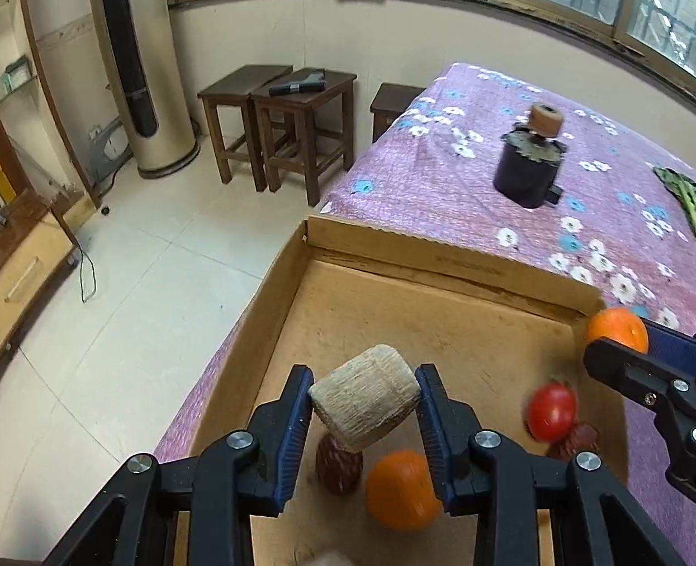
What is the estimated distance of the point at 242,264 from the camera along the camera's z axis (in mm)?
1225

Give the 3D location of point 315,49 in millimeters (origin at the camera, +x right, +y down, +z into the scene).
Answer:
(-146, -964, 1187)

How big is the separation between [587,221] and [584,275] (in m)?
0.07

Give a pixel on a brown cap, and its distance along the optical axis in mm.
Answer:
(545, 121), 235 mm

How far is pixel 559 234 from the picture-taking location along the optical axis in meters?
0.25

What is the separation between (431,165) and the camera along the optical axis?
29.4 centimetres

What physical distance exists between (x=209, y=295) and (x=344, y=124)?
879 millimetres

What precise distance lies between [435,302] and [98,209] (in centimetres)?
187.3

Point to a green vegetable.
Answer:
(687, 204)

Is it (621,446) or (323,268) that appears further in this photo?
(323,268)

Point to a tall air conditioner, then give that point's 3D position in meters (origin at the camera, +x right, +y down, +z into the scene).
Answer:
(138, 42), at (-0.920, -1.038, 1.011)

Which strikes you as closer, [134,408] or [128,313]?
[134,408]

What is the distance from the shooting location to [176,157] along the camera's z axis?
1556 mm

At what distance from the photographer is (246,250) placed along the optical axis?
126.3cm

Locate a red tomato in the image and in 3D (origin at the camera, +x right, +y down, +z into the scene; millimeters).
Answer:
(550, 412), at (104, 67, 146)

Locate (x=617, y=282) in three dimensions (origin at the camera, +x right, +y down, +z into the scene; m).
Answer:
(0.224, -0.001, 0.224)

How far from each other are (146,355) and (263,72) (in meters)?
1.18

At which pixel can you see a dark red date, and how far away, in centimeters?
(337, 464), 13.3 centimeters

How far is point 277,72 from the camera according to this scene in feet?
3.99

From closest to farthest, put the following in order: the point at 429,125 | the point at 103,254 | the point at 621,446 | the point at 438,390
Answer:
1. the point at 438,390
2. the point at 621,446
3. the point at 429,125
4. the point at 103,254

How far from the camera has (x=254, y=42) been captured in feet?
4.05

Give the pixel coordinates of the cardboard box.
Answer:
(436, 265)

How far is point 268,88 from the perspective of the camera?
1107 millimetres
